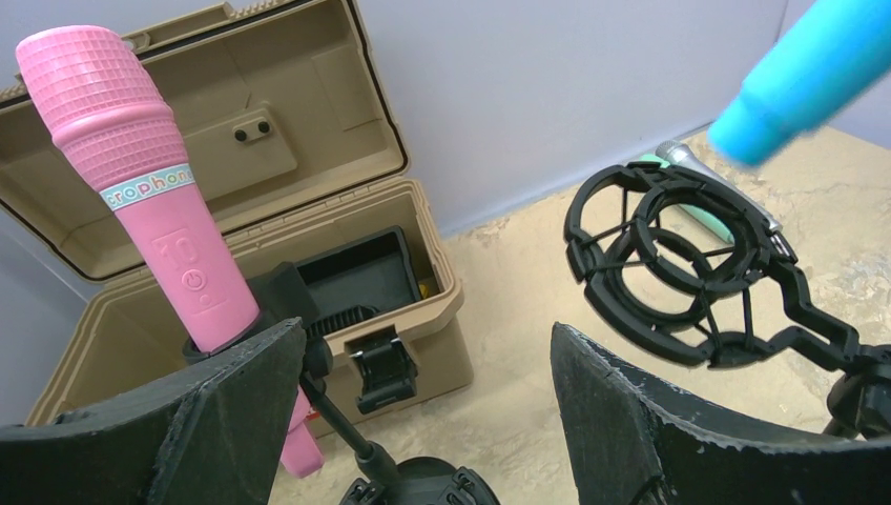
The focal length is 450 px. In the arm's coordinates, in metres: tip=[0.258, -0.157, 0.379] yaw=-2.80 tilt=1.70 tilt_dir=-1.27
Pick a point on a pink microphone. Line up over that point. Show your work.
Pink microphone: at (106, 115)
Spot straight below the gripper: below the image
Error right in the image ≈ -0.114 m
Error up in the image ≈ 0.076 m
Image right, in the arm's axes = (cos(yaw), sin(yaw)) = (cos(-2.80), sin(-2.80)) = (-0.942, -0.335)
Image up, in the arm's axes = (-sin(yaw), cos(yaw)) = (0.335, -0.942)
Move = error right × image right + error up × image up = -0.114 × (-0.942, -0.335) + 0.076 × (0.335, -0.942) = (0.133, -0.033) m
Goal = tip + move = (0.258, -0.157) + (0.133, -0.033) = (0.391, -0.190) m
Distance to move = √(0.133² + (-0.033)²) = 0.137 m
Lined up before moving (within 0.02 m)? 0.137 ≥ 0.02, so no
